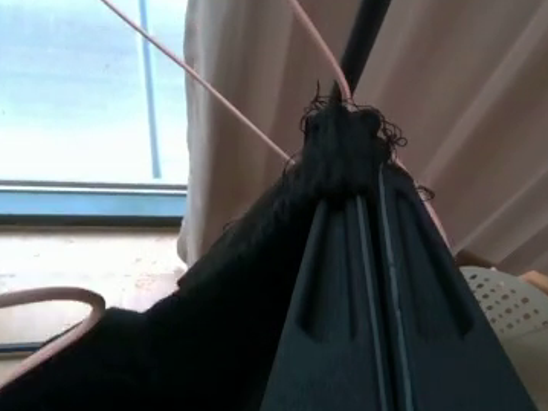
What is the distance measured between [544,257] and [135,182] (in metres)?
1.119

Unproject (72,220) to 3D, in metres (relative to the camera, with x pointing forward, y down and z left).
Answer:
(1.340, 0.039, 0.522)

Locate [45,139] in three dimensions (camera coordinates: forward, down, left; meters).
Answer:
(1.330, -0.170, 0.586)

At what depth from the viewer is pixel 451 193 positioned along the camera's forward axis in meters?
0.880

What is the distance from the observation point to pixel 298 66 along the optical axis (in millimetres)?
665

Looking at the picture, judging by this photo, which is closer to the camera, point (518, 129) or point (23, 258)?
point (518, 129)

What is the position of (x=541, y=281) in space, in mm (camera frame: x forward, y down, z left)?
(1469, 243, -846)

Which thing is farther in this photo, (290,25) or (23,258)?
(23,258)

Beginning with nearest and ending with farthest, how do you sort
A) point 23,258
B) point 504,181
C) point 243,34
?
point 243,34, point 504,181, point 23,258

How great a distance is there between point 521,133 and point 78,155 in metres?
1.094

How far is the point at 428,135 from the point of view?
0.741 meters

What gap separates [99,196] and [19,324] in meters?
0.365

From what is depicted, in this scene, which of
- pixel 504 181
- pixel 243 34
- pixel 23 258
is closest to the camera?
pixel 243 34

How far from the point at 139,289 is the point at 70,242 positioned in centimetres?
22.2

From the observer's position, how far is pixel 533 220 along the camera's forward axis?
967mm

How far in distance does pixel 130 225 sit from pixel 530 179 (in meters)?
1.005

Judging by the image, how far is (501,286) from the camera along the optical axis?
3.693 ft

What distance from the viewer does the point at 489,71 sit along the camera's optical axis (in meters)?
0.632

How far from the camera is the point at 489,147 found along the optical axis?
75.9cm

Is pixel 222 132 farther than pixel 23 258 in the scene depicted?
No

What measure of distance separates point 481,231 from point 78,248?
0.995 m

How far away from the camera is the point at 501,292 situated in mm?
1140

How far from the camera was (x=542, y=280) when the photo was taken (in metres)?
1.473
